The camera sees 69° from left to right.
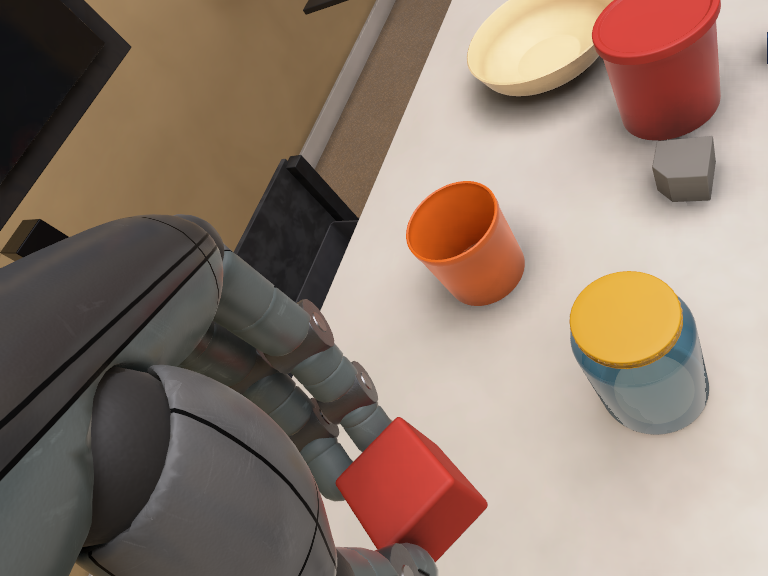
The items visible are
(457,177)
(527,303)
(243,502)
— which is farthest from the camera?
(457,177)

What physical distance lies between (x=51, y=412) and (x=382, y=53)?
257.4 centimetres

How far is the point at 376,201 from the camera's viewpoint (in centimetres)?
71.5

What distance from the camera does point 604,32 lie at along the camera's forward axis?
50.0cm

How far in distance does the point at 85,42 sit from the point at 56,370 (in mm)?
789

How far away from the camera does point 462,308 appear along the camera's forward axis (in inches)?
22.05

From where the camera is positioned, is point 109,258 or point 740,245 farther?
point 740,245

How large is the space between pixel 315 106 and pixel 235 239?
0.67m

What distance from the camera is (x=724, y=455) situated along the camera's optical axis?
384 mm

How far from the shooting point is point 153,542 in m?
0.08

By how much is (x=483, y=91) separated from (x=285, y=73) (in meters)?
1.57

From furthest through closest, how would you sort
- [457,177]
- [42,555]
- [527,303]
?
[457,177], [527,303], [42,555]

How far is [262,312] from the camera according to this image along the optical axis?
160mm

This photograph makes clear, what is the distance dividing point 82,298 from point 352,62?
248.9 cm

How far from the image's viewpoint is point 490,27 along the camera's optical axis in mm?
710

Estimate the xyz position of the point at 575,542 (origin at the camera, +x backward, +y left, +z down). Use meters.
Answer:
(-0.403, -0.138, 0.184)

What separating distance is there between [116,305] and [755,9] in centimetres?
69.4

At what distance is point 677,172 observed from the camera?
1.561ft

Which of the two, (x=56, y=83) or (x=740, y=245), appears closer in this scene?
(x=740, y=245)

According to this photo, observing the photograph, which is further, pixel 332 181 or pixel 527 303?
pixel 332 181

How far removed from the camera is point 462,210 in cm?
55.4

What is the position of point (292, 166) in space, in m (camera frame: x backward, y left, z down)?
(-1.016, 0.167, -0.221)

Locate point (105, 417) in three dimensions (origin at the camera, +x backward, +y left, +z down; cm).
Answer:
(-7.8, 3.9, 1.8)
